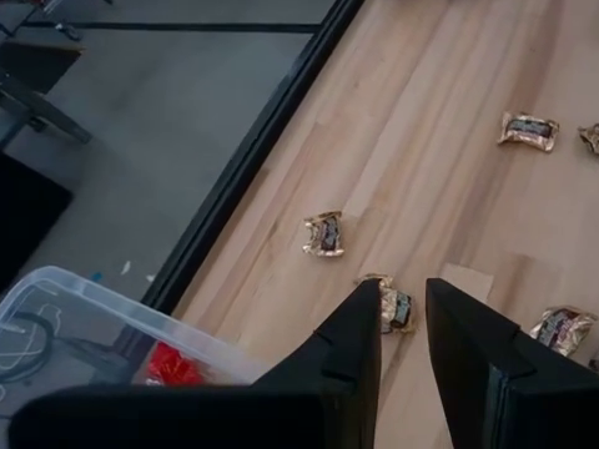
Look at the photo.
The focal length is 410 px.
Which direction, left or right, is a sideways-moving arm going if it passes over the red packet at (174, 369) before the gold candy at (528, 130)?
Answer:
right
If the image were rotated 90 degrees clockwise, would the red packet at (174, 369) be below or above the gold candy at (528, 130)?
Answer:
above
